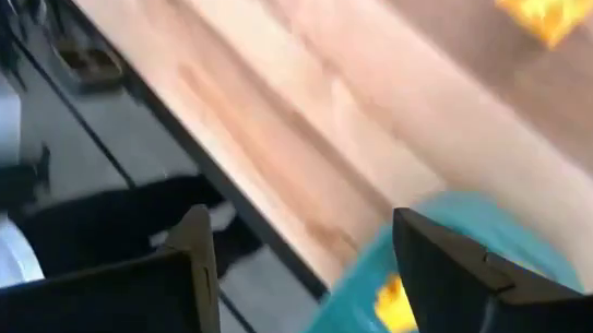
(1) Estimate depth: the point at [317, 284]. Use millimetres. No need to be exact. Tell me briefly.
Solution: Depth: 287 millimeters.
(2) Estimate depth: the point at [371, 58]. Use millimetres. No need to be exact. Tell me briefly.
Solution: Depth: 206 millimeters.
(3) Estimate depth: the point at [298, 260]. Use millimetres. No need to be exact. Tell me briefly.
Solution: Depth: 290 millimeters.
